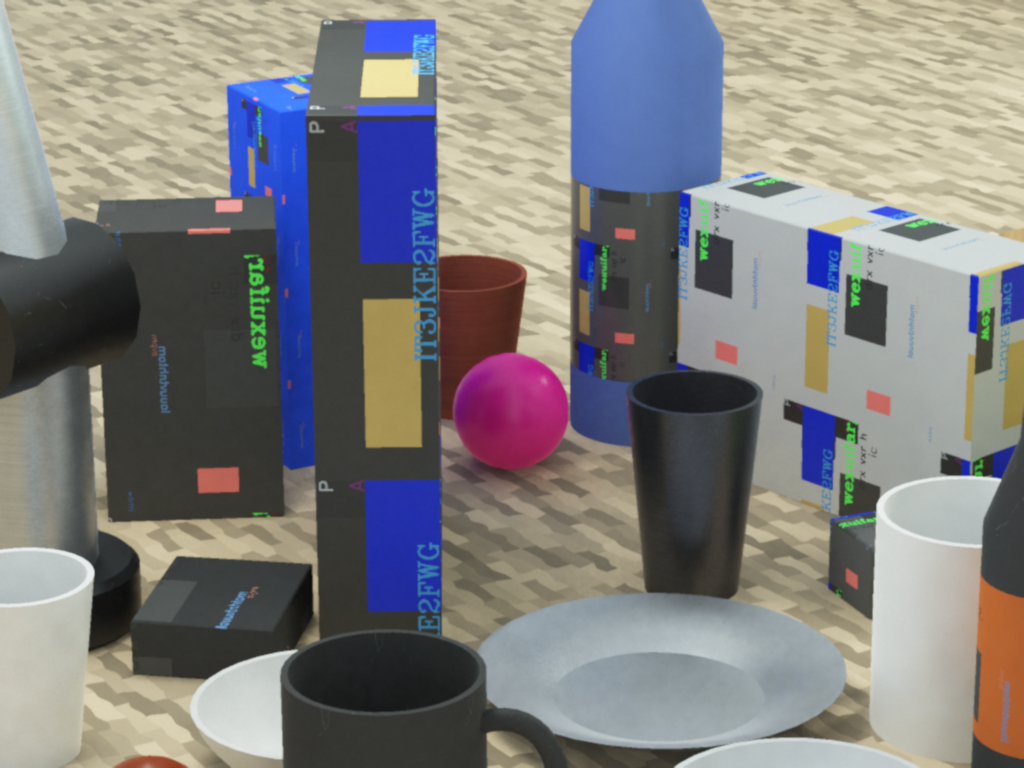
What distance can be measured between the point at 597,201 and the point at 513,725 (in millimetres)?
561

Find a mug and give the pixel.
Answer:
[928, 614]

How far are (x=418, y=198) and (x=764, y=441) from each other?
0.362 meters

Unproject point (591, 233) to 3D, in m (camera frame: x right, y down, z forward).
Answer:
(0.046, -0.087, 1.819)

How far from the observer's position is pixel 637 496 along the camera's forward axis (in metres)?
1.627

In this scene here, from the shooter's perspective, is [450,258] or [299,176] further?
[450,258]

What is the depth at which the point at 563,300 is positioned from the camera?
2.114 metres

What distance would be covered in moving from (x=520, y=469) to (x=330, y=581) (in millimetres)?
284

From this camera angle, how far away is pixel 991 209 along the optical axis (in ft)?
7.599

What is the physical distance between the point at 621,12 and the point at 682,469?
0.314 meters

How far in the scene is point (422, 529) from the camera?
5.060 ft

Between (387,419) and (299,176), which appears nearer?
(387,419)

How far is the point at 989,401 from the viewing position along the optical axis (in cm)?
165.7

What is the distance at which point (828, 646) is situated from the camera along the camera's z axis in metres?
1.531

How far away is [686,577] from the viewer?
1.621 metres

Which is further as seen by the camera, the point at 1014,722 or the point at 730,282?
the point at 730,282

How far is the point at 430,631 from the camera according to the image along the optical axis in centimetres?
156.0

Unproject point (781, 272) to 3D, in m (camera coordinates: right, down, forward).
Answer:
(0.148, -0.061, 1.733)

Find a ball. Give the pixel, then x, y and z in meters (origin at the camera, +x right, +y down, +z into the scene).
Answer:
(511, 411), at (0.000, 0.015, 1.776)
